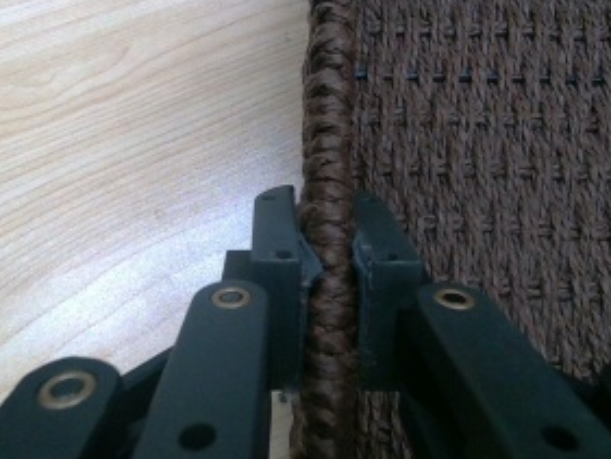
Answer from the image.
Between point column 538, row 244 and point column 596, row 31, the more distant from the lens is point column 596, row 31.
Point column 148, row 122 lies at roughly 0.212 m from the camera.
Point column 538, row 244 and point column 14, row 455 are 0.207 m apart.
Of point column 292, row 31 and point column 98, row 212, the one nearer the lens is point column 98, row 212.
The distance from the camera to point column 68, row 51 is 0.222 m.
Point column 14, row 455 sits 0.049 m from the camera.
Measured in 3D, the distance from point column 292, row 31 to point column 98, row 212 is 0.125 m.
